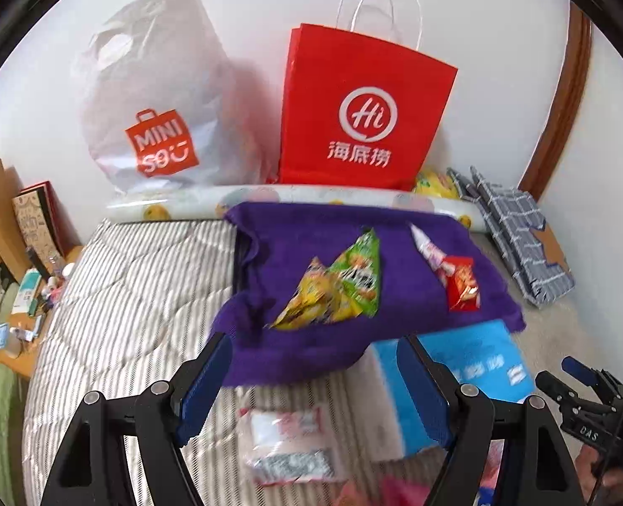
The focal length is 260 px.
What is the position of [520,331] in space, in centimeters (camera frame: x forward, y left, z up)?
(26.4, -29.6, -10.5)

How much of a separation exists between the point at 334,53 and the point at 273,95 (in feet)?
0.499

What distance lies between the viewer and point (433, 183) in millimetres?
450

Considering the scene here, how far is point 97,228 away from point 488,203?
671 millimetres

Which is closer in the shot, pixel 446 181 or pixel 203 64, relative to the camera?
pixel 203 64

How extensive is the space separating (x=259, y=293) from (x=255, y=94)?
13.22 inches

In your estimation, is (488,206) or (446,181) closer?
(488,206)

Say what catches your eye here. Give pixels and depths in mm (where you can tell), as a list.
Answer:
- white plastic bag (158,109): 236 mm
- purple towel (331,259)
- rolled mat (310,196): 340 mm
- red paper bag (360,109): 319 mm
- red packet (462,283): 267 mm
- pale pink packet (289,440): 144 mm

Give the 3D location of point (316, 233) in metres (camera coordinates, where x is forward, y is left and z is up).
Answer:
(0.339, -0.007, 0.026)

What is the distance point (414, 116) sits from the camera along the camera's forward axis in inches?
12.75

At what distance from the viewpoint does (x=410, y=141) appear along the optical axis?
13.91 inches

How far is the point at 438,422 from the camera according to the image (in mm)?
61

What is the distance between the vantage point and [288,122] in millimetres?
326

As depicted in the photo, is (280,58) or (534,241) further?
(534,241)

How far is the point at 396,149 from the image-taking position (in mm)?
363

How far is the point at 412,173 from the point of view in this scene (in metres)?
0.393

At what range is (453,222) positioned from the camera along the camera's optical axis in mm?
378

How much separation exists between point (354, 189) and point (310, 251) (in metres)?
0.119
